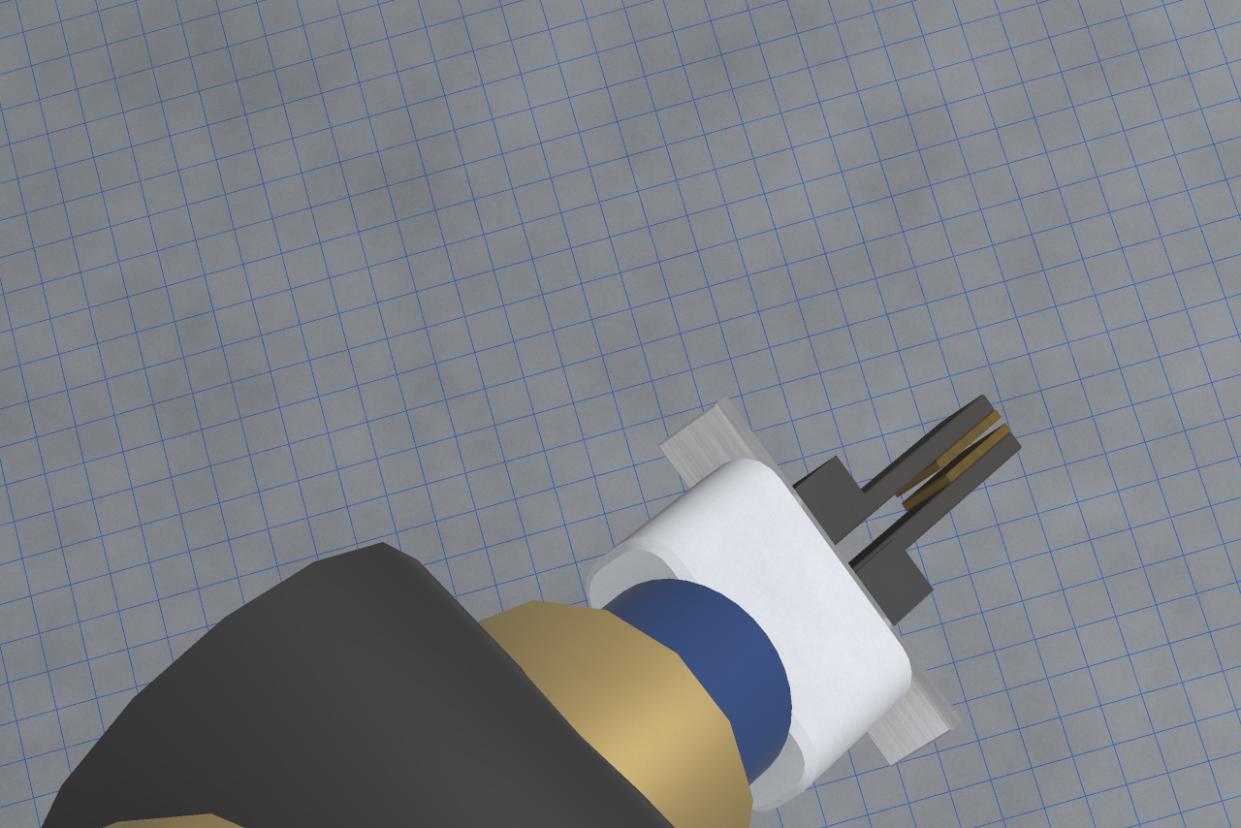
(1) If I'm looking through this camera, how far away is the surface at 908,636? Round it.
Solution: 4 ft
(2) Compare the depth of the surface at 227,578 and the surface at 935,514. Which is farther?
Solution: The surface at 227,578
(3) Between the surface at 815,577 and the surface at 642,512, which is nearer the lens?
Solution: The surface at 815,577
